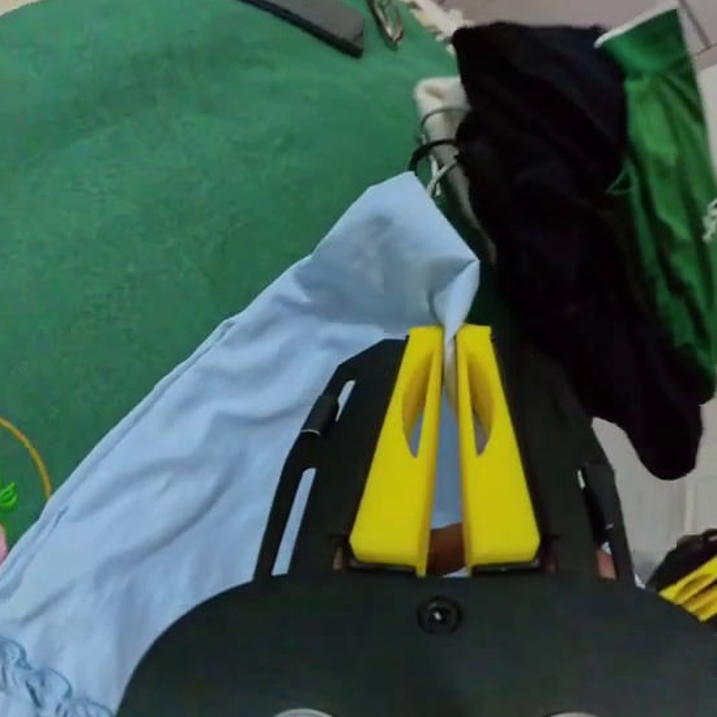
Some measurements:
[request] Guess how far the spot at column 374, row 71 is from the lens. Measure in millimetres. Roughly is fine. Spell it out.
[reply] three hundred sixty-eight millimetres
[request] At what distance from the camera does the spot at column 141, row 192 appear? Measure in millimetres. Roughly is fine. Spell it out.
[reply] two hundred twenty-two millimetres
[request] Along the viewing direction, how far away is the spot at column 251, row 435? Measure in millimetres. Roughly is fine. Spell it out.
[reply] two hundred twenty-three millimetres
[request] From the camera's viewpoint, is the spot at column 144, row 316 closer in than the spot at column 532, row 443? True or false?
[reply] false
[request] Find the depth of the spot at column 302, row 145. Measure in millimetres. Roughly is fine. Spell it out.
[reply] two hundred ninety-seven millimetres
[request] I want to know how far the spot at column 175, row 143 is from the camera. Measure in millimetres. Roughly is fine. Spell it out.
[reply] two hundred thirty-nine millimetres
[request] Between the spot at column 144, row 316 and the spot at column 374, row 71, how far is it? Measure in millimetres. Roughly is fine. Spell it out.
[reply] three hundred eighty-two millimetres
